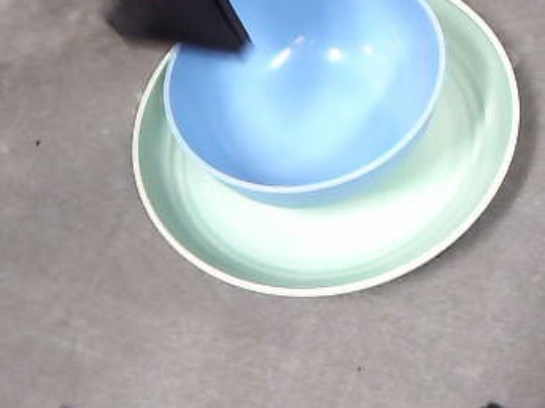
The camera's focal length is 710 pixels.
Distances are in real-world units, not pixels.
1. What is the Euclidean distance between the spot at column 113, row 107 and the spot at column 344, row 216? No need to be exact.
6 inches.
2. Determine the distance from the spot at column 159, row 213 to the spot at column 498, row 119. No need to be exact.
7 inches.
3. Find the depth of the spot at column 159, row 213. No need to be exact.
15 inches.
